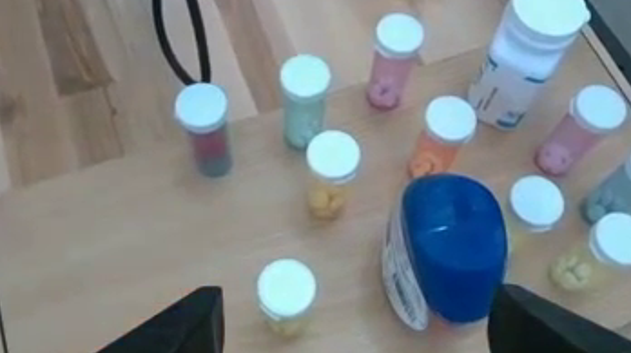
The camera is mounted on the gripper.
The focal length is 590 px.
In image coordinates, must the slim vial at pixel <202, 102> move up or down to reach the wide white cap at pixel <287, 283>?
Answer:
down
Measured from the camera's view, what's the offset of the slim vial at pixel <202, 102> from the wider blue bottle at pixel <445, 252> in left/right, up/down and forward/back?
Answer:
left: 11.0 cm / up: 7.3 cm / forward: 5.9 cm
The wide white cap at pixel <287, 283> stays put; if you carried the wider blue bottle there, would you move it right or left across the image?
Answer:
left
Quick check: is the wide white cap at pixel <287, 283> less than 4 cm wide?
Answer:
yep
